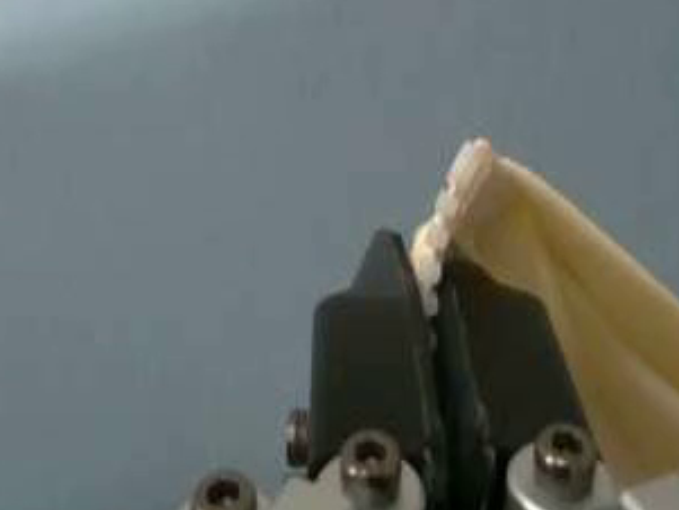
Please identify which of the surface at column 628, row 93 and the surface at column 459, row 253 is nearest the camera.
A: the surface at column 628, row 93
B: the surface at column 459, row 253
B: the surface at column 459, row 253

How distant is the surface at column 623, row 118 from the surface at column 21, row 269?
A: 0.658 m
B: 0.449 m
B: 0.449 m

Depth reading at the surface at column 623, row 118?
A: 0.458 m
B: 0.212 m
A: 0.458 m

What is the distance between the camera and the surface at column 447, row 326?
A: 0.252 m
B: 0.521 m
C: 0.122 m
C: 0.122 m

